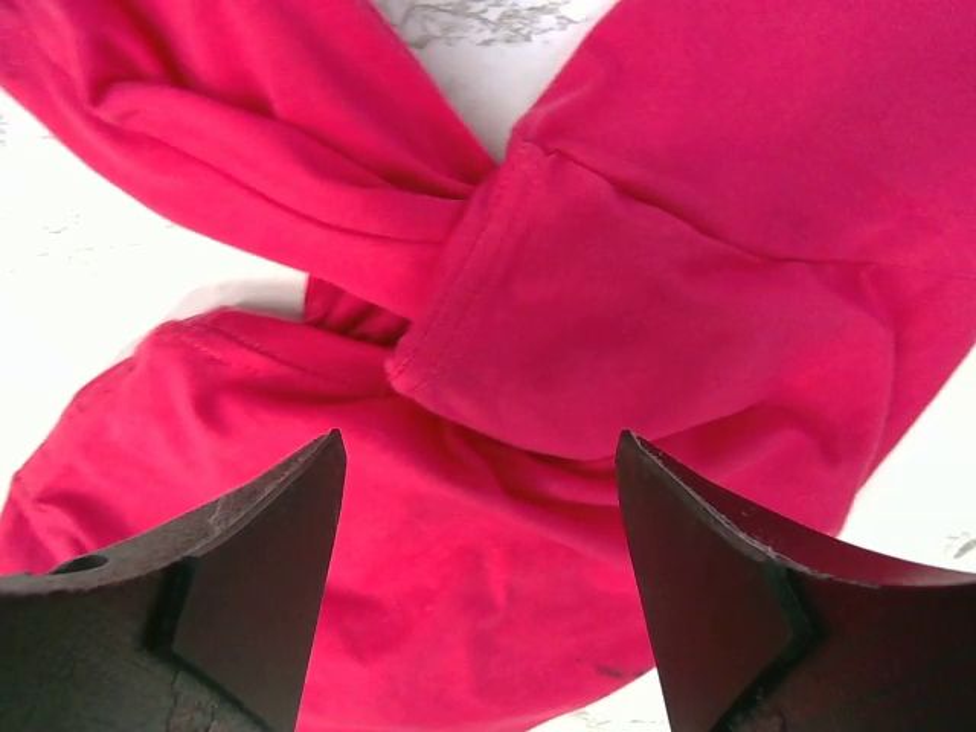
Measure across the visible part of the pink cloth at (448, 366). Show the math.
True size ≈ 31.0 cm
Edges: (116, 366), (953, 366)
Size in pixels = 953 - 116 = 837 px
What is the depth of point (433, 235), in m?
0.181
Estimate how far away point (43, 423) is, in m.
0.240
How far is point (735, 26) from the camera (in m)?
0.185
